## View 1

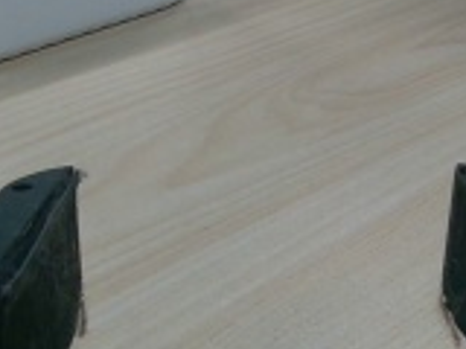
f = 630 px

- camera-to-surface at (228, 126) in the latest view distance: 23.9 centimetres.
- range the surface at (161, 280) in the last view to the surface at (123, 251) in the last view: 1.7 centimetres.
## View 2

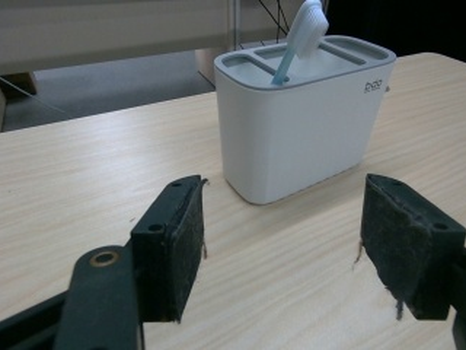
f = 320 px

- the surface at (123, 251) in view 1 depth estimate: 18.3 centimetres.
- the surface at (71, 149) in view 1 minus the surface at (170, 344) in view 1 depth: 6.7 centimetres.
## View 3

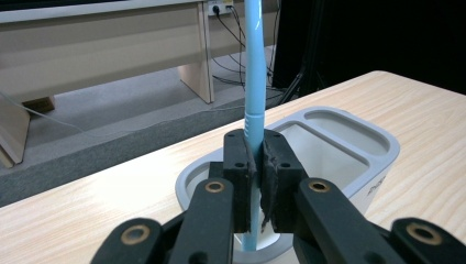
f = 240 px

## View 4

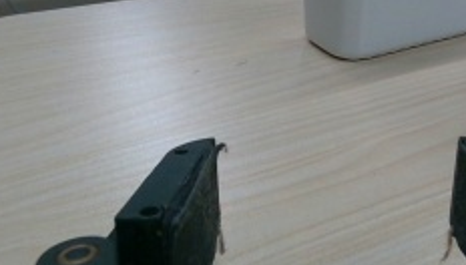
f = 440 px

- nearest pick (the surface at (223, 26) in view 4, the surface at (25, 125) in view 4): The surface at (25, 125) in view 4.
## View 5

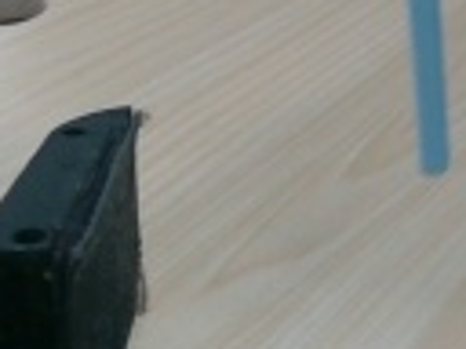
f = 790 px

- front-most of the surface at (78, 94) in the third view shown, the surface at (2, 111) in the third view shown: The surface at (2, 111) in the third view shown.
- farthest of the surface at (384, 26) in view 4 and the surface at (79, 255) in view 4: The surface at (384, 26) in view 4.
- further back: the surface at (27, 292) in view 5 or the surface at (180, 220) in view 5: The surface at (180, 220) in view 5.
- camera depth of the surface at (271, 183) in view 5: 33.1 centimetres.
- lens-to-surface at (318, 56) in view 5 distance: 42.1 centimetres.
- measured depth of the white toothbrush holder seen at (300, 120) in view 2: 23.0 centimetres.
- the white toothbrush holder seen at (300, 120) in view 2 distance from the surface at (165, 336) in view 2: 16.8 centimetres.
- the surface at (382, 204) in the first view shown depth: 20.5 centimetres.
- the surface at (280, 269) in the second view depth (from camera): 22.8 centimetres.
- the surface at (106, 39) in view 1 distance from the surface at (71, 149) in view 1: 9.1 centimetres.
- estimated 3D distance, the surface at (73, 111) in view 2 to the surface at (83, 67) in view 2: 66.9 centimetres.
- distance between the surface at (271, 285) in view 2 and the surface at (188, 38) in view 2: 160.3 centimetres.
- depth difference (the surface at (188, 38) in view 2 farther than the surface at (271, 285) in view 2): 139.0 centimetres.
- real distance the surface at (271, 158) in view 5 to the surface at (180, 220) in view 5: 5.5 centimetres.
